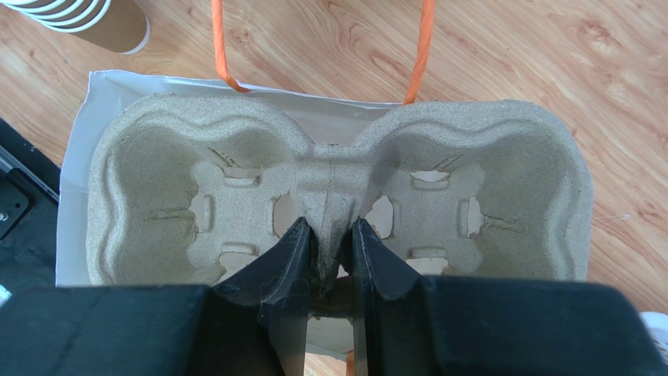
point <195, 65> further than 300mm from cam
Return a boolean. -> true
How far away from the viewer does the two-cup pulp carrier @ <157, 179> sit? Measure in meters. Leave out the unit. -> 0.160
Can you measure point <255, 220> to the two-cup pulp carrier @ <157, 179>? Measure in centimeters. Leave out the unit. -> 5.0
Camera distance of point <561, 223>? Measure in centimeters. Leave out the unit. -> 13.7
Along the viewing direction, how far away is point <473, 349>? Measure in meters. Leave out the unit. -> 0.030
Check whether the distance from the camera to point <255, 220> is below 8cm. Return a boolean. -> false
